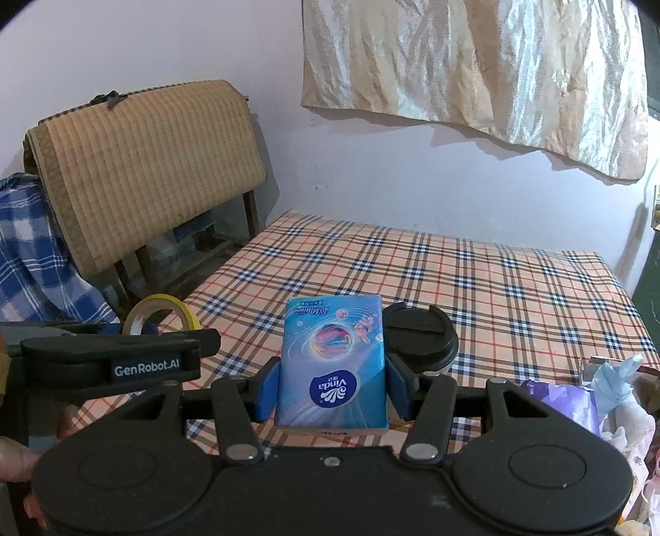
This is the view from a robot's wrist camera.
How far is it from the bed @ 454,280 over to the black lid @ 419,334? A rough figure will do.
About 30 cm apart.

will need to grip the blue Vinda tissue pack @ 334,363, how wide is it
A rough figure will do.
It measures about 4 cm.

Which is nearest the camera out of the bed @ 454,280 and the blue Vinda tissue pack @ 334,363?
The blue Vinda tissue pack is the nearer one.

